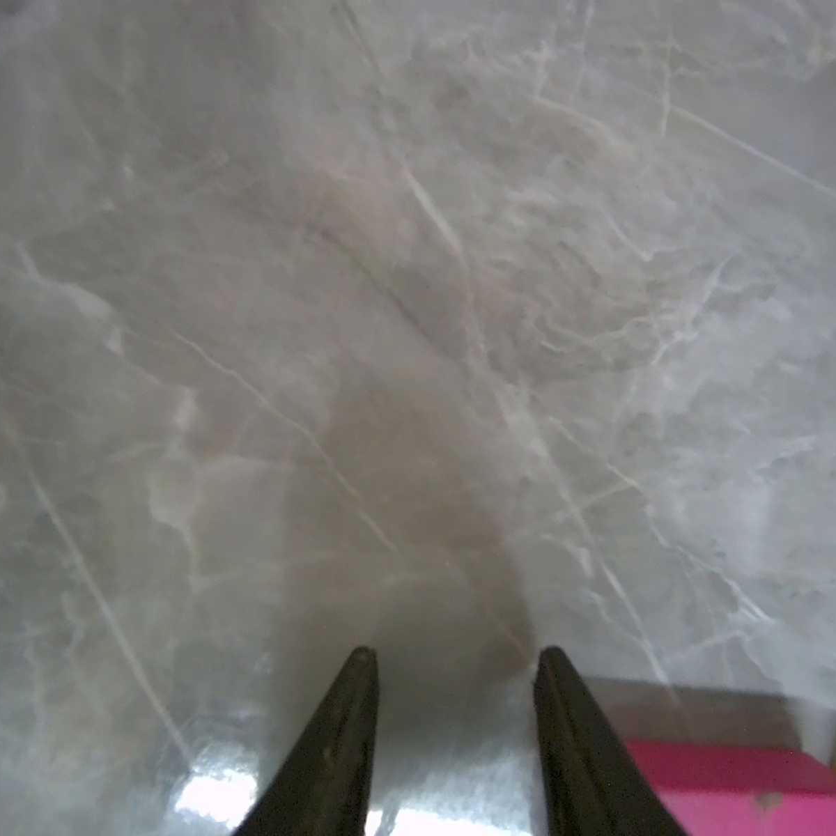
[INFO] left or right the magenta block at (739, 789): Right
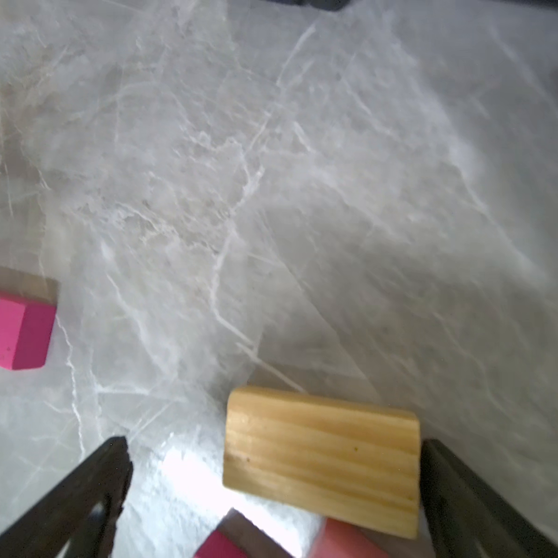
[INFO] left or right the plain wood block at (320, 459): Right
